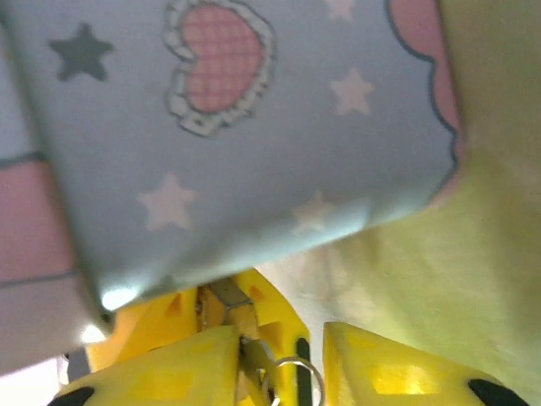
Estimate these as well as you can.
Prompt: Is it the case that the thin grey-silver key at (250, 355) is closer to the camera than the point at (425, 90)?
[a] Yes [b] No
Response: b

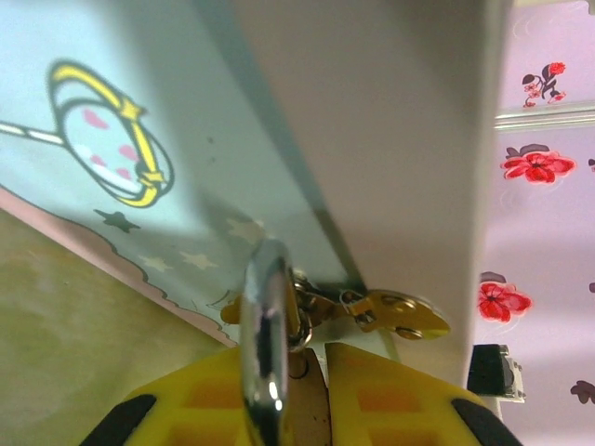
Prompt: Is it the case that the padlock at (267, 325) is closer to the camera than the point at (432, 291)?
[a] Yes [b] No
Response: a

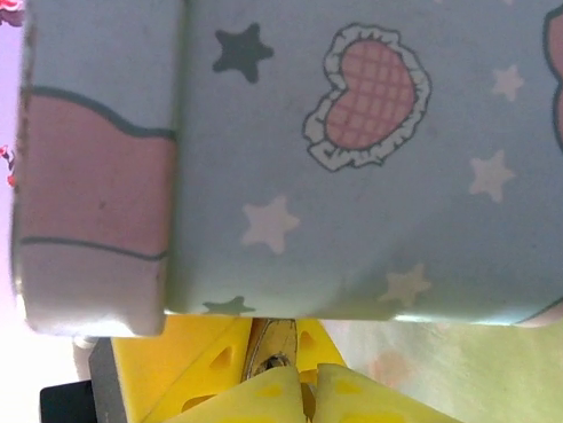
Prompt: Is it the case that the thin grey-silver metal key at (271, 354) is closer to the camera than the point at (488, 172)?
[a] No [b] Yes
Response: a

